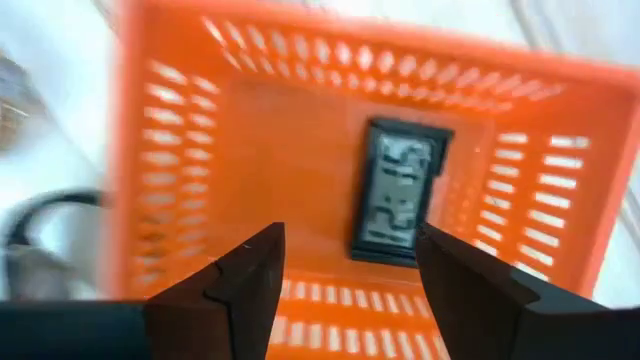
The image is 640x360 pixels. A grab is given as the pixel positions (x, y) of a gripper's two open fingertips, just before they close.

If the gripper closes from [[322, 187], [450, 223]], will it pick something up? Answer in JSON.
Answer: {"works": true}

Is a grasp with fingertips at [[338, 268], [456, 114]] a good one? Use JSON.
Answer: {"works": false, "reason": "blocked"}

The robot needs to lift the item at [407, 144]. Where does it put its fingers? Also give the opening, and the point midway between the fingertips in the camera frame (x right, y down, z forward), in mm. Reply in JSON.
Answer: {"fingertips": [[335, 174], [451, 199]], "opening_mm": 56, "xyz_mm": [34, 3, 149]}

